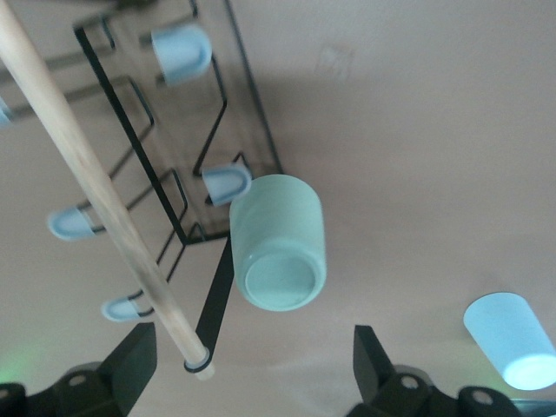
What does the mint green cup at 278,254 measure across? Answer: 2.5 inches
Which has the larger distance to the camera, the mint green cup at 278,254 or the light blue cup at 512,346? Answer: the light blue cup
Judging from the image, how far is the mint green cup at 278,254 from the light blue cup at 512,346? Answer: 12.1 inches
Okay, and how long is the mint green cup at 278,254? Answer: 4.0 inches
